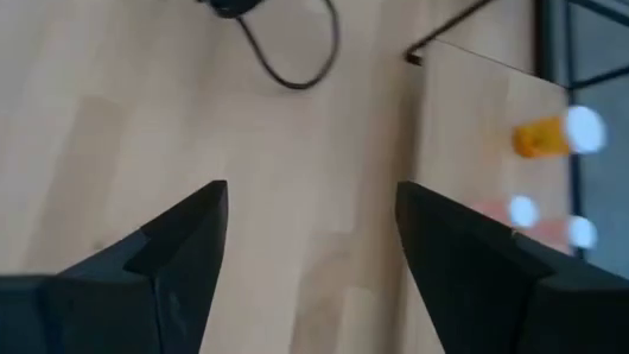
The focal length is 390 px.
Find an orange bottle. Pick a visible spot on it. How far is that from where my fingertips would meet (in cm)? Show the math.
Where the fingertips would meet: pixel (310, 206), depth ≈ 10.9 cm
Orange bottle: pixel (553, 137), depth ≈ 38.8 cm
Forward = object depth - fingertip depth = 38.8 - 10.9 = 27.9 cm
Right of the fingertips ≈ 27.2 cm
Down from the fingertips ≈ -2.1 cm
Straight-line distance = √(forward² + right² + down²) = √(27.9² + 27.2² + (-2.1)²) = 39.0 cm
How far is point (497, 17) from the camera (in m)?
0.529
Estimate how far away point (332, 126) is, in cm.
41.6
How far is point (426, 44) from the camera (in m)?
0.427
